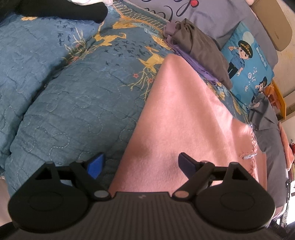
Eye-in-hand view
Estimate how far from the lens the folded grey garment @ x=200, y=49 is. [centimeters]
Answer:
31.6 cm.
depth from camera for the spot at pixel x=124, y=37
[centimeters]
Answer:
I'd say 29.8 cm.
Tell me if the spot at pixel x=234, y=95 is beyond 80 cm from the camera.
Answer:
no
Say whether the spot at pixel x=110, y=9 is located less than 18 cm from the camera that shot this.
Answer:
no
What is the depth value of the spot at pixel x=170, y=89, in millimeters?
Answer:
It's roughly 218 mm from the lens.
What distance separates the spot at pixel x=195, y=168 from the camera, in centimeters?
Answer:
Depth: 10.2 cm.
